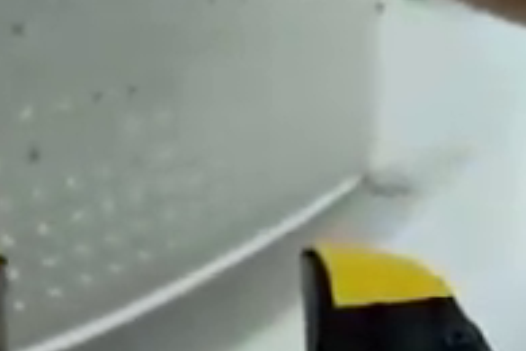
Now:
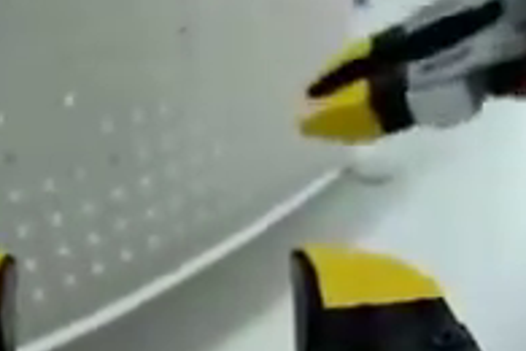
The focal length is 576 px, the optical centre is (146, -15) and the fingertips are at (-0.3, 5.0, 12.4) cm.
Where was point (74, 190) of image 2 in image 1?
[95, 189]
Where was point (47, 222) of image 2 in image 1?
[67, 220]
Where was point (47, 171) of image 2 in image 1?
[69, 169]
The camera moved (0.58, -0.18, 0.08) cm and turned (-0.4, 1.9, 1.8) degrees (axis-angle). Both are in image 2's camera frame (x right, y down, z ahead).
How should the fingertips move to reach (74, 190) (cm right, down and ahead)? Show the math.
Same point in image 1: (95, 189)
Lens distortion: too large to triangulate
Estimated depth ≈ 36.0 cm
Right of the camera ≈ -4.8 cm
Down from the camera ≈ 13.5 cm
Offset = (right, down, depth) - fingertips = (-4.8, 13.5, 36.0) - (-0.3, 5.0, 12.4) = (-4.5, 8.5, 23.6) cm
Would the fingertips close on that exact spot? no
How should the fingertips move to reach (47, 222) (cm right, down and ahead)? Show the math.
Same point in image 1: (67, 220)
Lens distortion: too large to triangulate
Estimated depth ≈ 34.6 cm
Right of the camera ≈ -6.4 cm
Down from the camera ≈ 15.3 cm
Offset = (right, down, depth) - fingertips = (-6.4, 15.3, 34.6) - (-0.3, 5.0, 12.4) = (-6.1, 10.3, 22.2) cm
Would the fingertips close on that exact spot? no
